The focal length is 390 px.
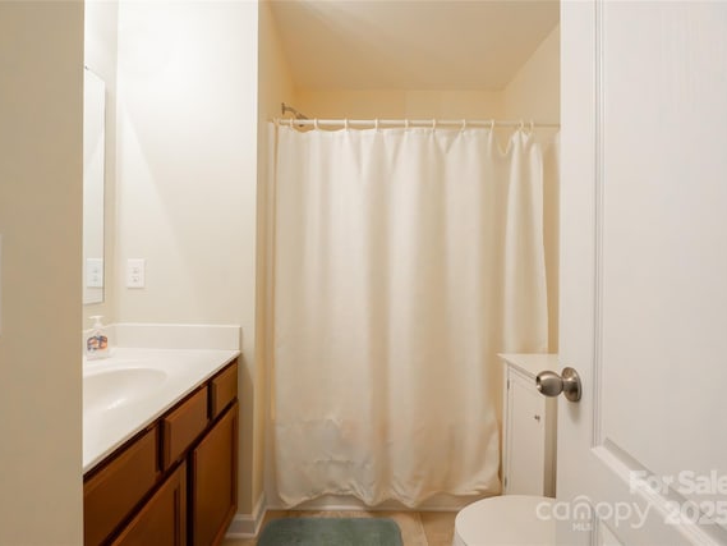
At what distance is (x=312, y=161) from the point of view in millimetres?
1995

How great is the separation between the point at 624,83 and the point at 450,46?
2066 millimetres

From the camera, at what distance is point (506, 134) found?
2.74 metres

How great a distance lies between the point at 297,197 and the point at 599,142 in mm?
1548

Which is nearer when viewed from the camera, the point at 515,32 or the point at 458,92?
the point at 515,32

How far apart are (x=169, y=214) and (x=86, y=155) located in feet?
1.24

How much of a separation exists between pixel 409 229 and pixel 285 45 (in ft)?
4.54

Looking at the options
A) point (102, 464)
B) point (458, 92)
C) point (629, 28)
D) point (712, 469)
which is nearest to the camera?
point (712, 469)

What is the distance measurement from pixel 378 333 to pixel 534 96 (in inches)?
67.1

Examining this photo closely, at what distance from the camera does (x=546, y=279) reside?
6.86ft

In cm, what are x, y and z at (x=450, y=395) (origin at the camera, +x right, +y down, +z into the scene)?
(45, 64, 203)

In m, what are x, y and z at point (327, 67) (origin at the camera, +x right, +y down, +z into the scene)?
(-0.24, -1.36, 2.55)

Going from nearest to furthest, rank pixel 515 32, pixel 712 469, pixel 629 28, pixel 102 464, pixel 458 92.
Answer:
pixel 712 469 < pixel 629 28 < pixel 102 464 < pixel 515 32 < pixel 458 92

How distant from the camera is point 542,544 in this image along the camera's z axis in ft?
3.65

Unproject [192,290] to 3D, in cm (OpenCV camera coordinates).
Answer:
(-79, 8, 176)

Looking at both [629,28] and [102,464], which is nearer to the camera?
[629,28]

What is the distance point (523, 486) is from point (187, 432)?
141 cm

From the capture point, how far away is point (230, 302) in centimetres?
176

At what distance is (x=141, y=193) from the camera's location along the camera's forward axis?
175cm

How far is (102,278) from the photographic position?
5.48 ft

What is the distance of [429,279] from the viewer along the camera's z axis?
6.62ft

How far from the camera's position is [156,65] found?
1.74 m
